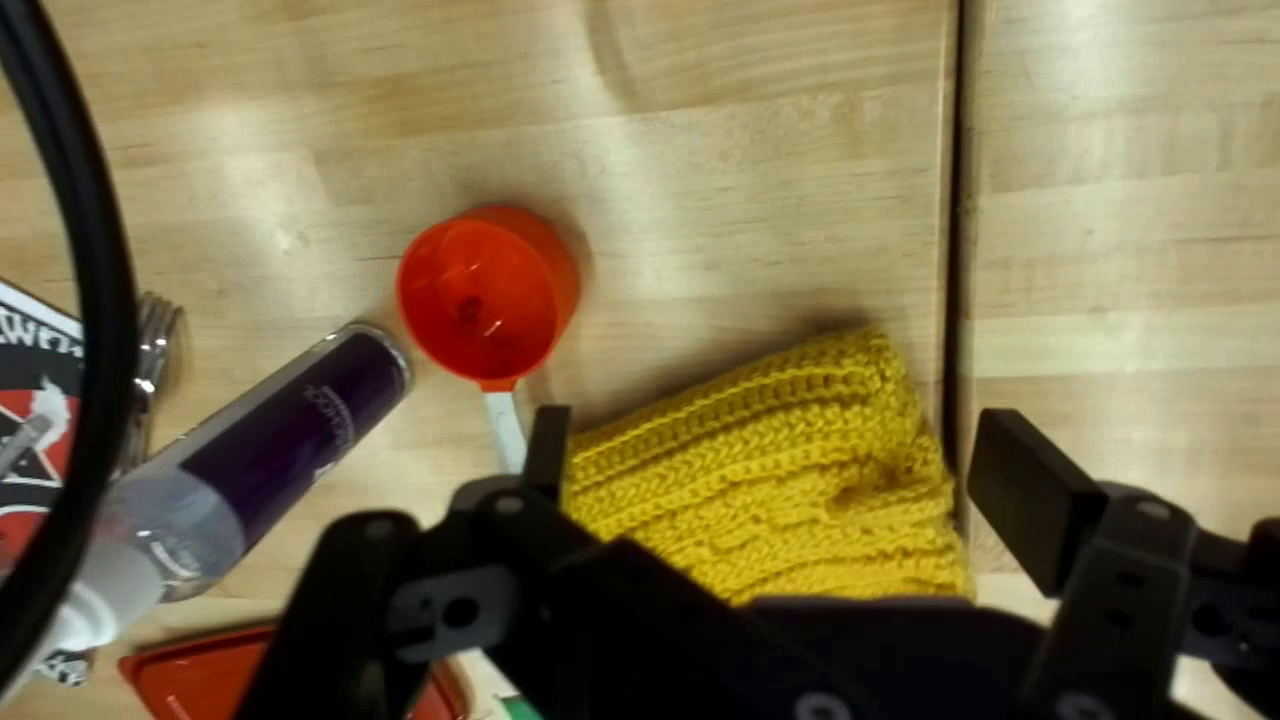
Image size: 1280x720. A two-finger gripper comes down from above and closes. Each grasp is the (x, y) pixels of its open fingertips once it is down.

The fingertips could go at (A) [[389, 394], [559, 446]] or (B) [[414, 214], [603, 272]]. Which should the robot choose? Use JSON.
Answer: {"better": "B", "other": "off_balance"}

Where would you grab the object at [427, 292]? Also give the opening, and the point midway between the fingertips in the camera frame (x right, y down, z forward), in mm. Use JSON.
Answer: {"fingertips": [[422, 222], [597, 313]], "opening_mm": 89, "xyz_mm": [-60, -43, 333]}

